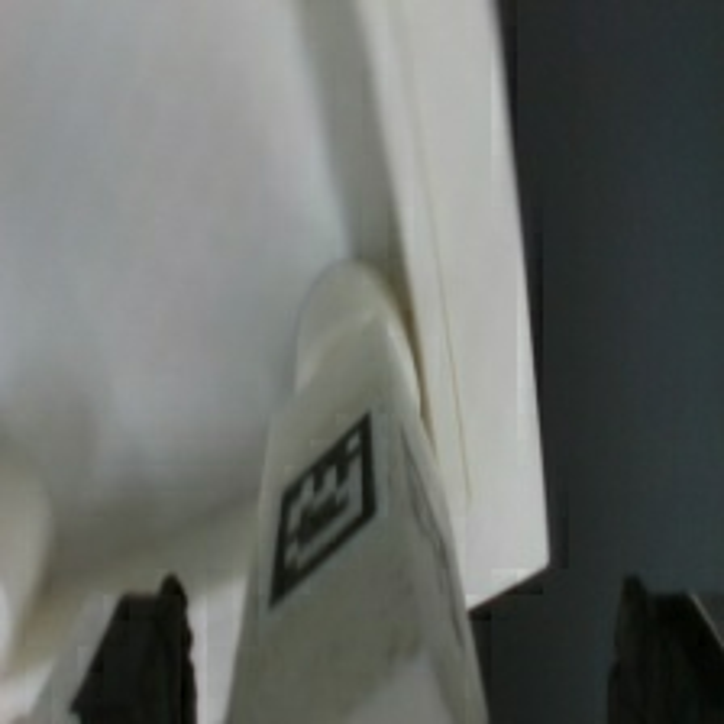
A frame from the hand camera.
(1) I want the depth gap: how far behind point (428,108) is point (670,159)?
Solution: 0.038 meters more distance.
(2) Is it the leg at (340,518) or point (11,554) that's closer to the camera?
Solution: It looks like the leg at (340,518) is nearer.
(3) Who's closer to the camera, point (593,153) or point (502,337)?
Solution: It's point (502,337).
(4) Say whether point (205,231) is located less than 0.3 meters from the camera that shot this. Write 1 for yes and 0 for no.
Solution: 1
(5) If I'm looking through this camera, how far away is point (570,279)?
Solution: Estimated at 0.162 meters.
